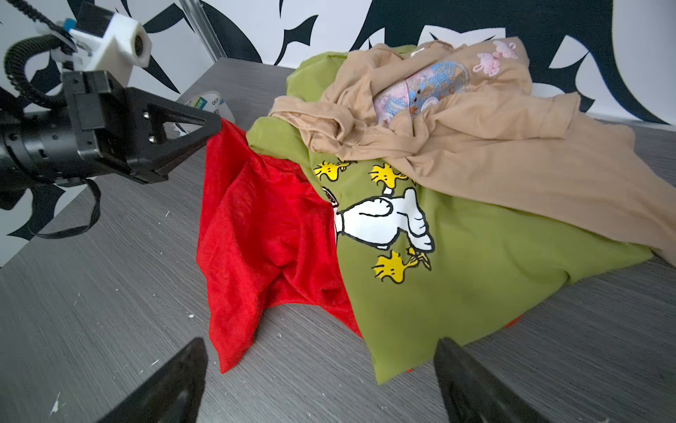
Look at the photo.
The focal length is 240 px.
The forward distance from the fingertips along the approach axis to the olive-green cartoon shirt near 457,279 is 3.6 inches.
The along-axis distance from the fingertips to the beige garment near 512,165 works out to 6.6 inches.
Lining the jaws up with the beige garment near 512,165 requires a translation of 7.6 inches to the right and 0.9 inches up.
